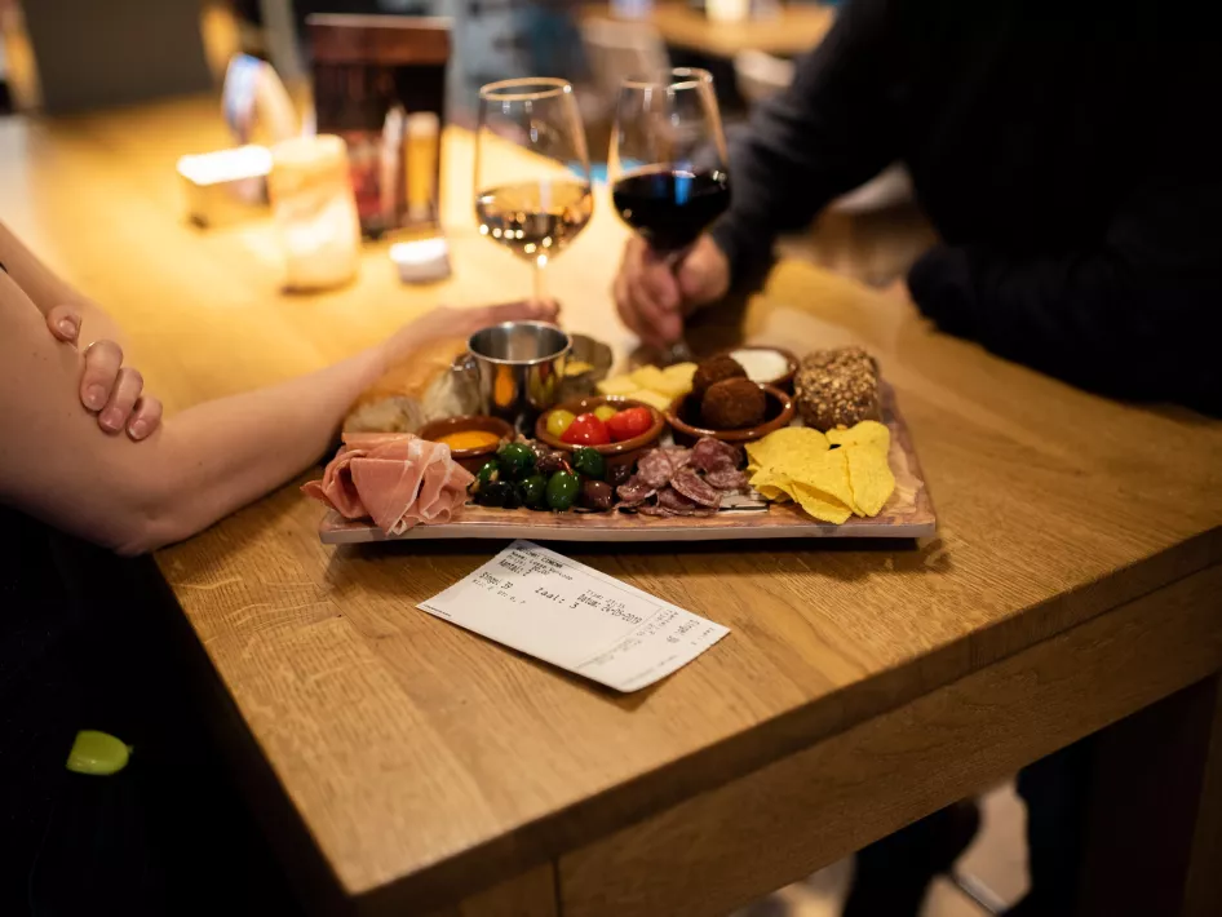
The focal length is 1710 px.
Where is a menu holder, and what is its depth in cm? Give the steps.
Position in the image: (384, 110)
Endpoints: (368, 17), (404, 229)
Size in pixels = sqrt((404 - 368)^2 + (229 - 17)^2) = 215 px
True size ≈ 17.8 cm
Distance from the camera = focal length * true size / size in pixels = 1710 * 17.8 / 215 = 141.6 cm
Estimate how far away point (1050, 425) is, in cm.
105.2
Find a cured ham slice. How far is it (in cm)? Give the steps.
Position in the image: (393, 482)
Endpoints: (302, 487), (468, 484)
Size in pixels = sqrt((468 - 302)^2 + (487 - 484)^2) = 166 px
True size ≈ 9.1 cm
Distance from the camera = focal length * true size / size in pixels = 1710 * 9.1 / 166 = 93.7 cm
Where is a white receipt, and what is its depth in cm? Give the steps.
Position in the image: (575, 619)
Endpoints: (420, 603), (704, 650)
Size in pixels = sqrt((704 - 420)^2 + (650 - 603)^2) = 288 px
True size ≈ 15.0 cm
Distance from the camera = focal length * true size / size in pixels = 1710 * 15.0 / 288 = 89.1 cm
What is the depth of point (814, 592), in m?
0.907
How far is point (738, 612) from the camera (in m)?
0.896
